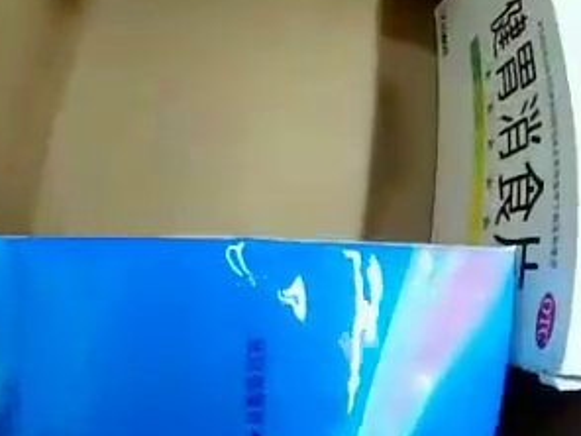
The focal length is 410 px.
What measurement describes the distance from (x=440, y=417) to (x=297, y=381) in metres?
0.027

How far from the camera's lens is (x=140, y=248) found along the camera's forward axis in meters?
0.056

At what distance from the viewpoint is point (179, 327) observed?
0.055m

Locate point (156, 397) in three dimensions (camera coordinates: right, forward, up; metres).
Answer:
(-0.019, 0.053, -0.026)

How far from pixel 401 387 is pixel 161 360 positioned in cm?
3.7

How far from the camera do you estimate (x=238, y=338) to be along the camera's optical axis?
0.186 ft

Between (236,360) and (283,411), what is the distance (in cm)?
1.1

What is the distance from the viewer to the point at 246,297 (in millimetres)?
58

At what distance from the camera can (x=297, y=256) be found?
0.196 feet

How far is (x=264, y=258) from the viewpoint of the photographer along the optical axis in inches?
2.31

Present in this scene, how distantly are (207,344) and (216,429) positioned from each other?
1.3 centimetres

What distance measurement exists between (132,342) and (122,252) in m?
0.013

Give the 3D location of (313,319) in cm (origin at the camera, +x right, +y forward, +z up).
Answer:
(0.3, 5.9, -1.5)

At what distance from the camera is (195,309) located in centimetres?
5.6

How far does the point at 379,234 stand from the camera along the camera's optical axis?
6.74 inches

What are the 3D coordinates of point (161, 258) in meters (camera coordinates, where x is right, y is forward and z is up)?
(-0.018, 0.056, -0.006)

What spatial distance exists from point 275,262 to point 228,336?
0.013 m

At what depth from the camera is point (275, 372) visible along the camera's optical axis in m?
0.057
